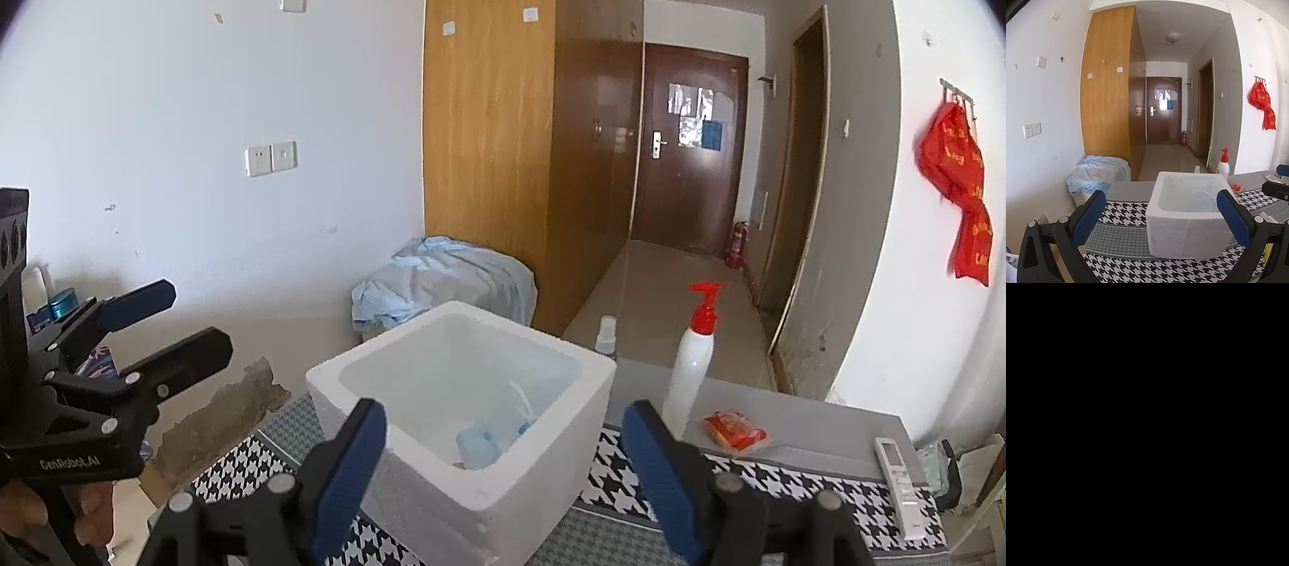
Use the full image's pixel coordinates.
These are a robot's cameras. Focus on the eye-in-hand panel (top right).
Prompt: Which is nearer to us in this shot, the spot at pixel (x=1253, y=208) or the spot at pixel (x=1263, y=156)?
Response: the spot at pixel (x=1253, y=208)

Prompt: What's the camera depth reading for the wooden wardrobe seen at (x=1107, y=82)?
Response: 1.32 m

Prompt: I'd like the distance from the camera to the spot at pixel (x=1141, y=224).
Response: 0.35 m

